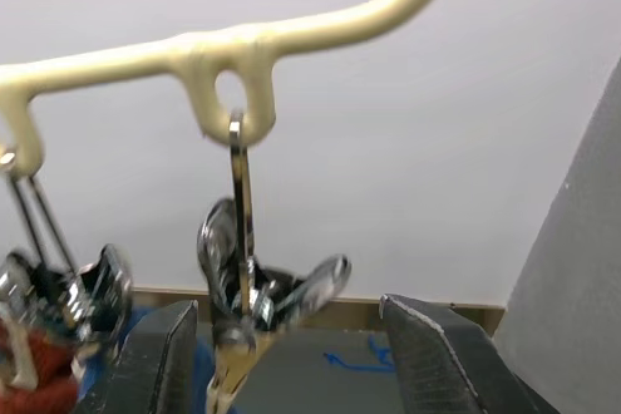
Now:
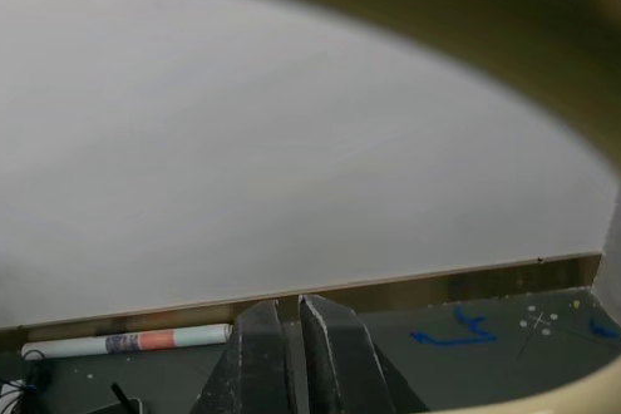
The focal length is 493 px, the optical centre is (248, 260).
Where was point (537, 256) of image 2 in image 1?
[451, 301]
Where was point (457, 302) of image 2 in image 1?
[371, 331]
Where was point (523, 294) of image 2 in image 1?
hidden
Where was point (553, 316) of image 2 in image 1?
hidden
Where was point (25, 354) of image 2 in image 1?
out of view
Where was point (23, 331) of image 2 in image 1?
out of view
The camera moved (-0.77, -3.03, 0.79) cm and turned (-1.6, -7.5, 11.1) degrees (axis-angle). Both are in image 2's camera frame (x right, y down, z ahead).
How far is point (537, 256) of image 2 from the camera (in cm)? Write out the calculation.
Same point in image 1: (451, 301)
Lens distortion: small
With the camera's turn undone = (451, 301) rotated by (1.6, 7.5, -11.1) degrees = (534, 241)
Shift in y = 241 - 256 = -15 px
Pixels from centre = 241 - 260 = -19 px
Depth = (focal length * move down - pixels from centre * move ahead) / shift = (493 * (-3.03) - (-19) * 0.79) / (-15) = (-1493.79 - (-15.01)) / (-15) = -1478.78 / (-15) = 98.6 cm
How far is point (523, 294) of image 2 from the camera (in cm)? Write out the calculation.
Same point in image 1: hidden, so can't triangulate
Depth by eye: about 100.4 cm
